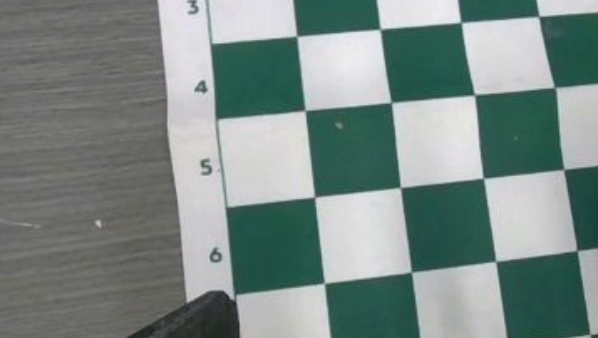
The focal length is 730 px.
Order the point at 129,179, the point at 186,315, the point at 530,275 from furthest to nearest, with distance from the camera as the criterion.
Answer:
the point at 129,179 → the point at 530,275 → the point at 186,315

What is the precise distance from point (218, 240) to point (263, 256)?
0.065 ft

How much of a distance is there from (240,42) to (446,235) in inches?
4.82

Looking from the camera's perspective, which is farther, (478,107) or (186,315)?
(478,107)

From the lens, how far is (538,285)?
0.30 meters

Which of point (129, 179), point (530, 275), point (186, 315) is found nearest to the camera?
point (186, 315)

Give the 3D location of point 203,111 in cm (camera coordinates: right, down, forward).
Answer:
(-3.9, -2.4, 32.3)

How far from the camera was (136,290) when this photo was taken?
30.9 cm

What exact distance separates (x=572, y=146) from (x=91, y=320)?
0.22m

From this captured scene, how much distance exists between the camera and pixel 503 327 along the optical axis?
29.5 cm

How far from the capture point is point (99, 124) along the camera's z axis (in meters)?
0.33

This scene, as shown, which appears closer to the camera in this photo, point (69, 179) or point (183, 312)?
point (183, 312)

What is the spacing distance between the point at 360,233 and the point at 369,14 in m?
0.10

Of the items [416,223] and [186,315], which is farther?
[416,223]

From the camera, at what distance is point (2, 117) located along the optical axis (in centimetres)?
32.9

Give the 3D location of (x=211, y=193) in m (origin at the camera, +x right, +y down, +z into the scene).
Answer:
(-0.035, 0.011, 0.315)

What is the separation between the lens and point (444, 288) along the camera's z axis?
0.30 metres

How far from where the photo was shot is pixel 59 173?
322 millimetres

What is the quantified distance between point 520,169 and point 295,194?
0.323 ft

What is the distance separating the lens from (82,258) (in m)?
0.31

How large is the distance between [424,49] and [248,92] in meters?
0.08

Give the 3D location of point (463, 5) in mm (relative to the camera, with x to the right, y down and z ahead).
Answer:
(75, -74, 328)

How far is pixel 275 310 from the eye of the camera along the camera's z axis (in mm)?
303
